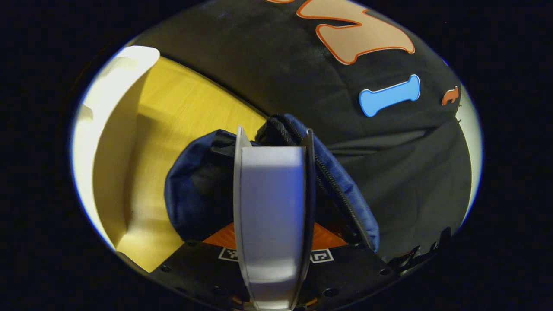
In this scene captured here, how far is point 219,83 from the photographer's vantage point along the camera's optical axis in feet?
1.054

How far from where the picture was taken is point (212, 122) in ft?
0.962

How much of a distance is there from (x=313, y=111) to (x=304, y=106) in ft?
0.081

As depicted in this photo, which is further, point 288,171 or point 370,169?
point 370,169

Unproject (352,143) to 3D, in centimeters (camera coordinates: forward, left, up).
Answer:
(34.2, -20.8, 4.7)

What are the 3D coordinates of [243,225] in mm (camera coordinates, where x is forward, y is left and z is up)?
(69, 20, -44)

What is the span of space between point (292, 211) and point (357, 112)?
0.316 m

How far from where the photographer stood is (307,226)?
0.069 metres

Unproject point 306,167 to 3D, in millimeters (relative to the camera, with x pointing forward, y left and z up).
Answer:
(75, -16, -6)

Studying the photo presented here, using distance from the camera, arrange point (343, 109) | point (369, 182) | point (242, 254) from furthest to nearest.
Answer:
point (369, 182), point (343, 109), point (242, 254)

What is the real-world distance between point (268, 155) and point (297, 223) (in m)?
0.047

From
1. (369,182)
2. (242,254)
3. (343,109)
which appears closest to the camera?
(242,254)

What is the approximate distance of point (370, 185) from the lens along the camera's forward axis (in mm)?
403

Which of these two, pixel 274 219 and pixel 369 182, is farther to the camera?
pixel 369 182

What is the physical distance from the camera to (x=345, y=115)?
11.46 inches

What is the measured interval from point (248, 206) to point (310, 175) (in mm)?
39

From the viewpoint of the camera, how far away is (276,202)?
72 mm

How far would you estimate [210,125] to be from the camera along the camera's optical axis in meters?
0.286

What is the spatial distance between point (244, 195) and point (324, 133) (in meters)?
0.327

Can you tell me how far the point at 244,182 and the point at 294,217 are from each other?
0.036 m

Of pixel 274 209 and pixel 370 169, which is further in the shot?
pixel 370 169

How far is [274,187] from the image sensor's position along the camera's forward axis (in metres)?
0.073

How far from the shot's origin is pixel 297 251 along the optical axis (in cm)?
6.8
